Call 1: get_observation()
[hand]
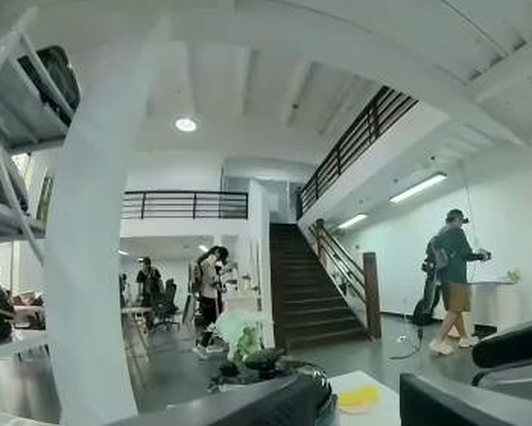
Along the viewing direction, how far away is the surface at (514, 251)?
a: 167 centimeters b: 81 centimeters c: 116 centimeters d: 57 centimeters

a

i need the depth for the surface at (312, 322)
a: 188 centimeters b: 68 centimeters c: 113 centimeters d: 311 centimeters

d

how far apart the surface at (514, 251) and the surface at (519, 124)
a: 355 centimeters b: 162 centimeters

b

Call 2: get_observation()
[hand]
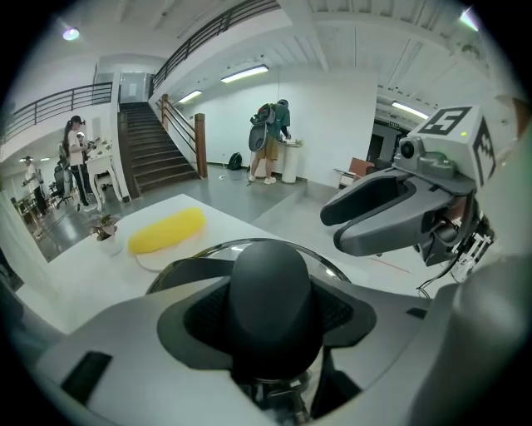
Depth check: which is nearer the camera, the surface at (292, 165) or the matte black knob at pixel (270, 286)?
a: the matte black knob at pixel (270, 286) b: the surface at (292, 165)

a

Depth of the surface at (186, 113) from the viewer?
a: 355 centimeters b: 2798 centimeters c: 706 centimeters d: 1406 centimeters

a

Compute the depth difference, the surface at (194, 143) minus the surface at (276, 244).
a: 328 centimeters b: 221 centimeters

b

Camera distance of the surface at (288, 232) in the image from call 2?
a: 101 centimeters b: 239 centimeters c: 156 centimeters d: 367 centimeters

c

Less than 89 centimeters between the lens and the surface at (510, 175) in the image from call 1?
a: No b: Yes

a

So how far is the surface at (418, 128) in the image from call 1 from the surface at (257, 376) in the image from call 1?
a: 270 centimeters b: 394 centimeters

a

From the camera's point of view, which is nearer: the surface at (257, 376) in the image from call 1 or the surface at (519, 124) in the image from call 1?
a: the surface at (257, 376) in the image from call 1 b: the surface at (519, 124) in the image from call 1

a

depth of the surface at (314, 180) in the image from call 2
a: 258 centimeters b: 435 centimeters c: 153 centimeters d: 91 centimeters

a

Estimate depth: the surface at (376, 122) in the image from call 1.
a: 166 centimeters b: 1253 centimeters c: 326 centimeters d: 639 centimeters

c

